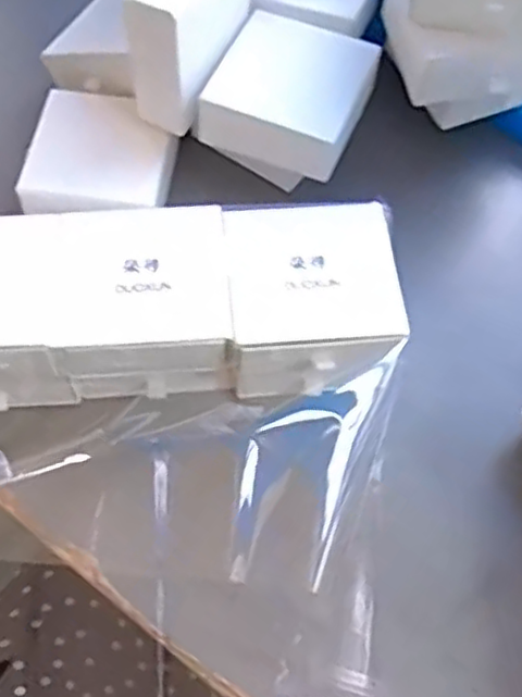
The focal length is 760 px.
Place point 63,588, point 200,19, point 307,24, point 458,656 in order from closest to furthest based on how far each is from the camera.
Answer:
point 458,656, point 200,19, point 307,24, point 63,588

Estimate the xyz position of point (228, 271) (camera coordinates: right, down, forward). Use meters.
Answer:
(-0.018, -0.042, 0.420)

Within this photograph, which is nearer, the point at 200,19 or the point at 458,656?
the point at 458,656

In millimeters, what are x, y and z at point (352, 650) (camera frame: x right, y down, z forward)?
(48, 157, 386)

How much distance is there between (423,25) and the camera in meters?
0.480

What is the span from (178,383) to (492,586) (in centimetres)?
21.2

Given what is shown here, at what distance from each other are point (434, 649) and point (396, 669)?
0.023m

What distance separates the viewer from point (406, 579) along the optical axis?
0.422 metres

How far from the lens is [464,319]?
496 millimetres

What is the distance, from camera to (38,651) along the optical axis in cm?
56.8

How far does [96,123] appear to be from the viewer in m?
0.521

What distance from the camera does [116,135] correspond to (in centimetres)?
51.8

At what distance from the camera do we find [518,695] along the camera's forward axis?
0.389 meters

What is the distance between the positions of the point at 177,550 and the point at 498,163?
0.356 meters

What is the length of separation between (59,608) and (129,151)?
36.4 cm

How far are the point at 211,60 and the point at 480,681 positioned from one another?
400mm

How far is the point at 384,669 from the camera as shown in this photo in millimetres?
401

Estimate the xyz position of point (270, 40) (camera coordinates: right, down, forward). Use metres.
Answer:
(0.005, -0.203, 0.516)

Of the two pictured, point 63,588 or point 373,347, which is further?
point 63,588

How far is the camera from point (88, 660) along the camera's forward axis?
1.916ft

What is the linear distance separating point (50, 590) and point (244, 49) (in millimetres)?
440

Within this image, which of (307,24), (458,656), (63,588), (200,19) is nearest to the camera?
(458,656)

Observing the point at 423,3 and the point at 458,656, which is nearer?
the point at 458,656
